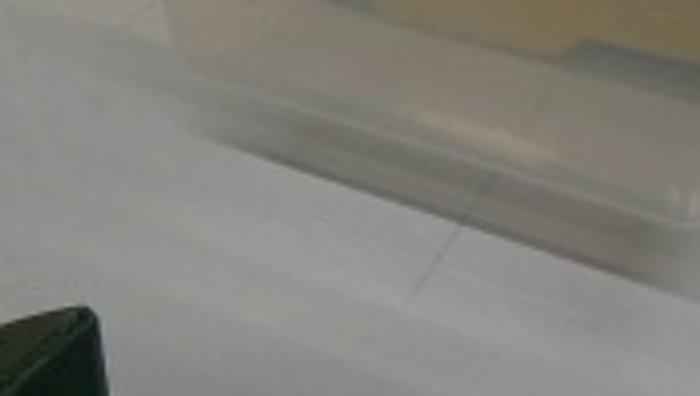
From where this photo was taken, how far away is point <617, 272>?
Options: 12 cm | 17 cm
17 cm

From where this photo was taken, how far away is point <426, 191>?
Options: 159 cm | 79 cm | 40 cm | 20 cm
20 cm

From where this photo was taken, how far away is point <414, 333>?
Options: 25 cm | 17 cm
17 cm

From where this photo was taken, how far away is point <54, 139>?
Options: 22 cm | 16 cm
22 cm

